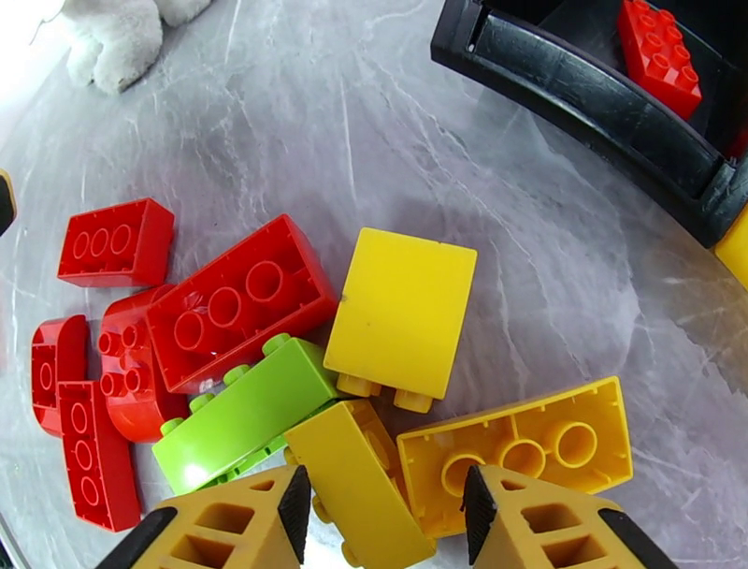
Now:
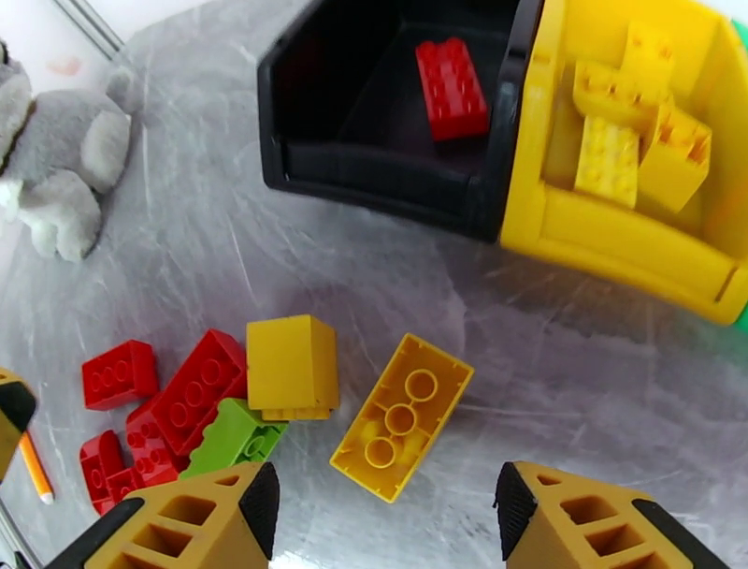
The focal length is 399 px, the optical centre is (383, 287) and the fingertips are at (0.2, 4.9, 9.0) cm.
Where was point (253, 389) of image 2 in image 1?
[340, 336]
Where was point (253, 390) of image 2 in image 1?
[340, 338]
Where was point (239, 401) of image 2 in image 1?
[308, 348]
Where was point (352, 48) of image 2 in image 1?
out of view
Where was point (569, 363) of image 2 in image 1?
[712, 416]
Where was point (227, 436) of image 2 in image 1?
[274, 397]
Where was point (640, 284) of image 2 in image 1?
out of view
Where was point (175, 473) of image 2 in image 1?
[158, 415]
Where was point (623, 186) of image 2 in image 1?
out of view
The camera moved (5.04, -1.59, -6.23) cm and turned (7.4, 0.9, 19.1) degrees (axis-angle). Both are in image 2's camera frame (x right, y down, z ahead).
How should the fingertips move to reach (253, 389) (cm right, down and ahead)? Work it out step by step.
Same point in image 1: (340, 336)
Lens distortion: too large to triangulate
Estimated depth ≈ 16.0 cm
Right of the camera ≈ -5.6 cm
Down from the camera ≈ 4.4 cm
Offset = (right, down, depth) - fingertips = (-5.6, 4.4, 16.0) - (0.2, 4.9, 9.0) = (-5.8, -0.5, 7.0) cm
Between the fingers? no
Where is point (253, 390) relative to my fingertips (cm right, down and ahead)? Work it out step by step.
Same point in image 1: (340, 338)
Lens distortion: too large to triangulate
Estimated depth ≈ 16.0 cm
Right of the camera ≈ -5.6 cm
Down from the camera ≈ 4.4 cm
Offset = (right, down, depth) - fingertips = (-5.6, 4.4, 16.0) - (0.2, 4.9, 9.0) = (-5.8, -0.5, 7.0) cm
Between the fingers? no
